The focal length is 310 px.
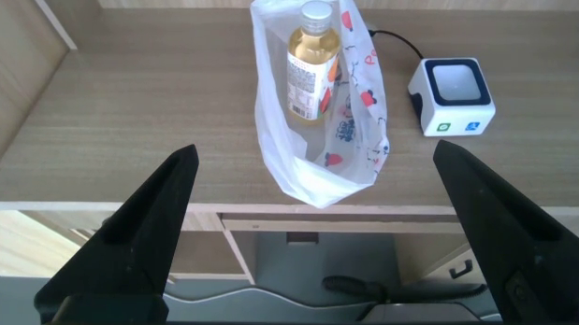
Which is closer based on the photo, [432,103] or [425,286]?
[432,103]

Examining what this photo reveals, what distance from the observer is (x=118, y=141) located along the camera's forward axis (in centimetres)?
47.9

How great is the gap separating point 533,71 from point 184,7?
0.724m

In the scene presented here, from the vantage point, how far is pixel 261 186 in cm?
43.6

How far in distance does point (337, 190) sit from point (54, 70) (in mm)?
583

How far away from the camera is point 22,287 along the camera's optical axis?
1.074m

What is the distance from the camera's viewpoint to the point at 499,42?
63.5 cm

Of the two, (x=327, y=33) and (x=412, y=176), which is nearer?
(x=327, y=33)

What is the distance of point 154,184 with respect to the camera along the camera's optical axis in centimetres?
9.8

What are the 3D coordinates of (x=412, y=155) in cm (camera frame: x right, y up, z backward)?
(18.8, 1.0, -47.1)

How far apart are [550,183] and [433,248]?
1.476 ft

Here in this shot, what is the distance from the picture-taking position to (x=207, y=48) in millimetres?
609

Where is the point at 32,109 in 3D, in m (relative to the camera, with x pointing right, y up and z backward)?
(-0.446, 0.092, -0.524)

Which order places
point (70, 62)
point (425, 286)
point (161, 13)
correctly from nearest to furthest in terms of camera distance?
point (70, 62) → point (161, 13) → point (425, 286)

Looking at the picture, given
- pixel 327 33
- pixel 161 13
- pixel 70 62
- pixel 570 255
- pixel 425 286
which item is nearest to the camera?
pixel 570 255

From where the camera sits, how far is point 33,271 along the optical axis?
2.893 ft

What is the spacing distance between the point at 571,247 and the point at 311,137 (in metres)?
0.414

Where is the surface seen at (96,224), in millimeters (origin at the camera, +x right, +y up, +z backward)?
(-341, -111, -535)

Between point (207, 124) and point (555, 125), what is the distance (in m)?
0.576

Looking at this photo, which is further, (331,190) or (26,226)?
(26,226)

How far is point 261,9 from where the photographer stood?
1.564ft

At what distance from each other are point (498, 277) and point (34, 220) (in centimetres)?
72.6

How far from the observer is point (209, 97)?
1.753ft
